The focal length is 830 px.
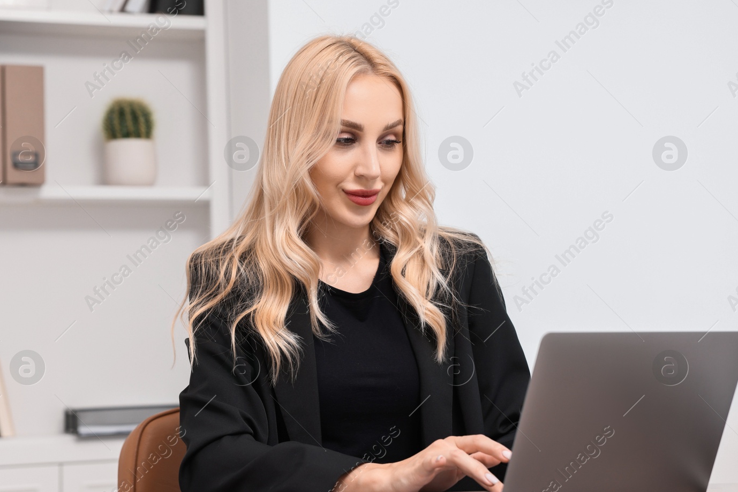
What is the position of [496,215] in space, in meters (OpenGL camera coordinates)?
(0.36, 0.09, -2.33)

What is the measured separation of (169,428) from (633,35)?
182 centimetres

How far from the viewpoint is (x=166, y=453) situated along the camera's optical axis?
1.36 m

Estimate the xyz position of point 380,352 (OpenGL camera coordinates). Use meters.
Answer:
(0.02, -0.19, -1.51)

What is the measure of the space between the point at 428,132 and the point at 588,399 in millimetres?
1450

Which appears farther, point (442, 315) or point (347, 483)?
point (442, 315)

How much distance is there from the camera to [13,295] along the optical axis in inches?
104

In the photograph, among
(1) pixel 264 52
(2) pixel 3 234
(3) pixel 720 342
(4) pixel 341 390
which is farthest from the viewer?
(2) pixel 3 234

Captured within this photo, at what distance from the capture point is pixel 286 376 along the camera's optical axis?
142 centimetres

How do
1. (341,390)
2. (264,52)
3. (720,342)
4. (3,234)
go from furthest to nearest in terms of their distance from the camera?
1. (3,234)
2. (264,52)
3. (341,390)
4. (720,342)

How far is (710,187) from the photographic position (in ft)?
8.26

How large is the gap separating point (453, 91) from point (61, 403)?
1.59 m

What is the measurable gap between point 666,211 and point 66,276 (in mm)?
1897

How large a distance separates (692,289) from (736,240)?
0.21 m

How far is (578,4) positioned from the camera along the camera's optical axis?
2.42m

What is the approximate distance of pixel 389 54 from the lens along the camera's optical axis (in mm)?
2228

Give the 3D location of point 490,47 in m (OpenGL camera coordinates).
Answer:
(0.34, 0.56, -2.35)

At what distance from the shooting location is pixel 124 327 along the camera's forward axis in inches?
108

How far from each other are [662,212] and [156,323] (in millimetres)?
1652

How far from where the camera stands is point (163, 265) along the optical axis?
2794 mm

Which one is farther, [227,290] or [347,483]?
[227,290]

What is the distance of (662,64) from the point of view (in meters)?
2.50

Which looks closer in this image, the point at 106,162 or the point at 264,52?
the point at 264,52
